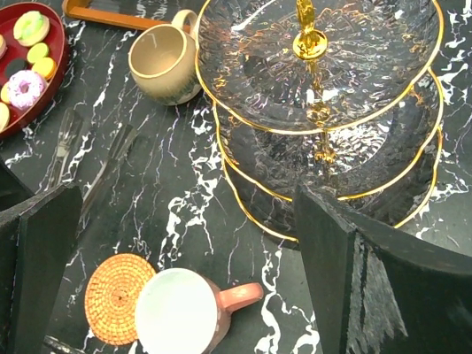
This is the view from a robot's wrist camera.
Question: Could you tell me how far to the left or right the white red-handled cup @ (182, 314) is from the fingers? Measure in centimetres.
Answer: 1.2 to the left

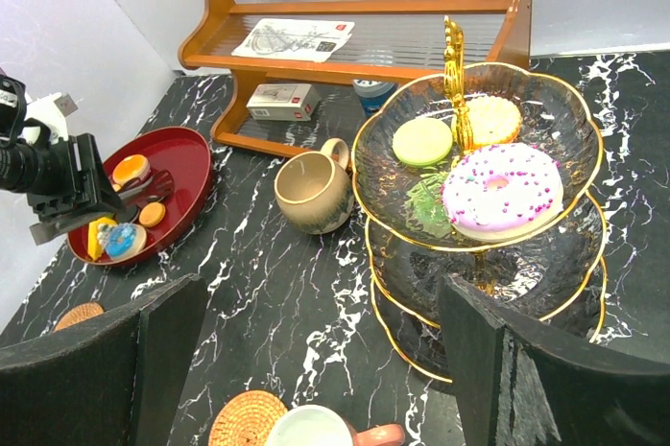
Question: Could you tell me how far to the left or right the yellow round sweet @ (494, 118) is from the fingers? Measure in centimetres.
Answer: 12.0 to the right

